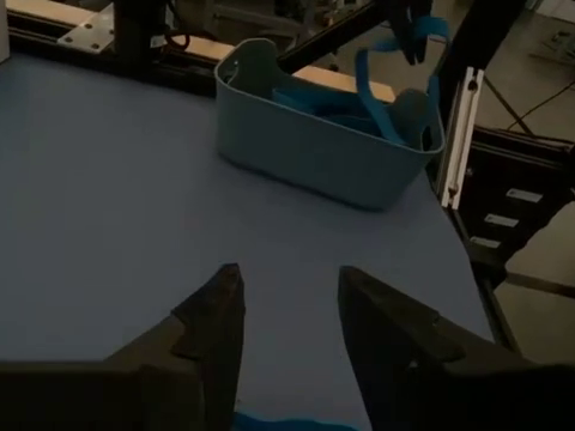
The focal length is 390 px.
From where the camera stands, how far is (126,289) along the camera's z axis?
9.49 inches

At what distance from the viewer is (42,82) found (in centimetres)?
39.2

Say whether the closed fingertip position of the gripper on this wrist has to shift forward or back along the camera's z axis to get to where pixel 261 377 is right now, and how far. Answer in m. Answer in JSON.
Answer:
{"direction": "forward", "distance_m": 0.114}

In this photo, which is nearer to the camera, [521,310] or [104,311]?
[104,311]

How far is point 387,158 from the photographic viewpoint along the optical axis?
1.053 ft

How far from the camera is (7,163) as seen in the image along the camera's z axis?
0.963 feet

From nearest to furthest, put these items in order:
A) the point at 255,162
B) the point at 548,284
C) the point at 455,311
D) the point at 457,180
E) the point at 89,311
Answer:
1. the point at 89,311
2. the point at 455,311
3. the point at 255,162
4. the point at 457,180
5. the point at 548,284

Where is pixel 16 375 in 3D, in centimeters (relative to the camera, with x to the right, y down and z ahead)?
(-2.5, 1.5, 3.3)

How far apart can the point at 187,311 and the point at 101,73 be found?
1.476 ft

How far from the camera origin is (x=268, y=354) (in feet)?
0.773

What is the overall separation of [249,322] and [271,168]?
155 mm

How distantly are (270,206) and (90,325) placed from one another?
172mm

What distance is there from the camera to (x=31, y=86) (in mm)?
382

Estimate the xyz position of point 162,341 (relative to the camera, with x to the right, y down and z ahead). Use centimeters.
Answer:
(-2.1, 2.1, 6.3)

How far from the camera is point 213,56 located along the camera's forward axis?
0.496m

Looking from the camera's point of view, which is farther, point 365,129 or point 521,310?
point 521,310

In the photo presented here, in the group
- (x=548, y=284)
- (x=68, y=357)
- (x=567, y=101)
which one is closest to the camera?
(x=68, y=357)

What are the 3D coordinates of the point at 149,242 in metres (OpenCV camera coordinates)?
(-0.100, 0.019, 0.273)

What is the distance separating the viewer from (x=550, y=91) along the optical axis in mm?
3628

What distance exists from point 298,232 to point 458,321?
137 millimetres

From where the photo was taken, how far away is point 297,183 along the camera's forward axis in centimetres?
36.2

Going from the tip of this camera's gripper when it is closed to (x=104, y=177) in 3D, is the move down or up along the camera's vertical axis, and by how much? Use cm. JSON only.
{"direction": "up", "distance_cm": 5.1}

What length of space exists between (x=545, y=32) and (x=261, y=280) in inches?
229.16

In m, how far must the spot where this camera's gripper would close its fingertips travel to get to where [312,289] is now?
0.176

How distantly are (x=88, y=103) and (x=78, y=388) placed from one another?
1.367ft

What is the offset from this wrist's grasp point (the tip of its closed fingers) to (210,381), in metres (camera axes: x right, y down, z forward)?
(-0.015, 0.008, -0.046)

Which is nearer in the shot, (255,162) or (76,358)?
(76,358)
